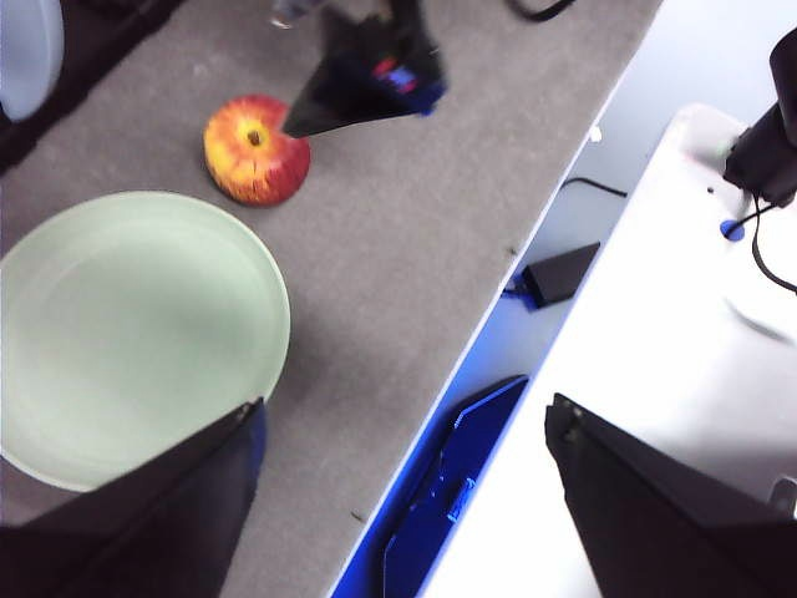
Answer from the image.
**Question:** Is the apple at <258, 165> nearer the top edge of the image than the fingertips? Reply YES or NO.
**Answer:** YES

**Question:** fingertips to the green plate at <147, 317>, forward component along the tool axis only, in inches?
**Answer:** 9.7 inches

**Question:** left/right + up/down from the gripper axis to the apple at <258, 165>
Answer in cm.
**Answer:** left: 9.9 centimeters, up: 2.4 centimeters

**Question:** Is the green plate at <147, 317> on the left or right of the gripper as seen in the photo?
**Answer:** left

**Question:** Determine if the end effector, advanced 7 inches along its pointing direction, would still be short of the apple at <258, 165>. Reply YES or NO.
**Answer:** YES

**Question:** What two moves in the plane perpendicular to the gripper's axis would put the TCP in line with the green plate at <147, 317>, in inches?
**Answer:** left: 7.0 inches, down: 3.0 inches

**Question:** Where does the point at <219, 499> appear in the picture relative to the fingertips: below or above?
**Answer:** below

